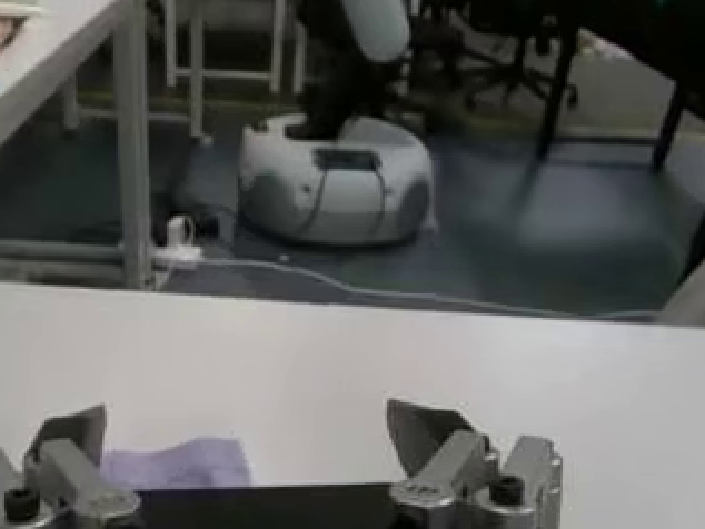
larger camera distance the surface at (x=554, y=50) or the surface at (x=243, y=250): The surface at (x=554, y=50)
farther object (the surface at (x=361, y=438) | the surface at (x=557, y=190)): The surface at (x=557, y=190)
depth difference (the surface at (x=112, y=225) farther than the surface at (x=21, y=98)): 146 cm
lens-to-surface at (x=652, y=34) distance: 224 cm
